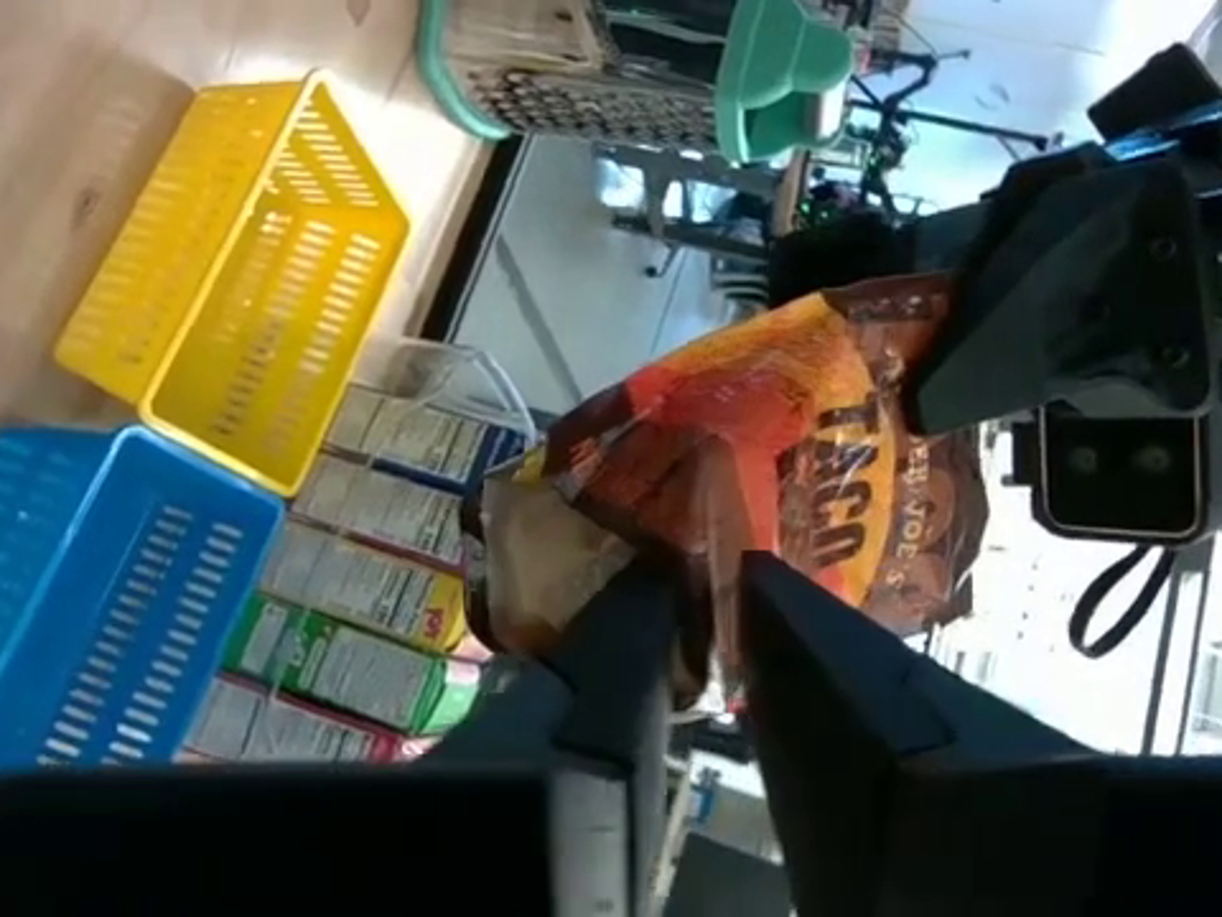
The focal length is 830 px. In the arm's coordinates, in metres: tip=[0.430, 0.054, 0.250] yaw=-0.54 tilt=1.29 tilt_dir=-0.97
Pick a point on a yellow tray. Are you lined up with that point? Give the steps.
Yellow tray: at (225, 314)
Where the gripper would land if lowered straight down: (533, 550)
Gap right in the image: about 0.184 m (measured parallel to the ground, though from here the point appears left of the landing spot)
Gap up in the image: about -0.131 m (measured parallel to the ground, though from here the point appears above the landing spot)
Image right, in the arm's axes = (cos(yaw), sin(yaw)) = (cos(-0.54), sin(-0.54)) = (0.858, -0.514)
Image up, in the arm's axes = (-sin(yaw), cos(yaw)) = (0.514, 0.858)
Move = gap right * image right + gap up * image up = 0.184 * (0.858, -0.514) + (-0.131) * (0.514, 0.858) = (0.091, -0.207) m
New position = tip + move = (0.430, 0.054) + (0.091, -0.207) = (0.521, -0.153) m
Distance to move = sqrt(0.091^2 + (-0.207)^2) = 0.226 m
Lined up (within 0.02 m)? 0.226 >= 0.02, so no
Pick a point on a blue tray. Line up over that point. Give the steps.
Blue tray: at (39, 663)
Where the gripper would land if lowered straight down: (533, 550)
Gap right in the image: about 0.032 m (measured parallel to the ground, though from here the point appears left of the landing spot)
Gap up in the image: about -0.203 m
Image right, in the arm's axes = (cos(yaw), sin(yaw)) = (cos(-0.54), sin(-0.54)) = (0.858, -0.514)
Image up, in the arm's axes = (-sin(yaw), cos(yaw)) = (0.514, 0.858)
Move = gap right * image right + gap up * image up = 0.032 * (0.858, -0.514) + (-0.203) * (0.514, 0.858) = (-0.077, -0.191) m
New position = tip + move = (0.430, 0.054) + (-0.077, -0.191) = (0.353, -0.137) m
Distance to move = sqrt((-0.077)^2 + (-0.191)^2) = 0.206 m
Lined up before the move (within 0.02 m)? 0.206 >= 0.02, so no
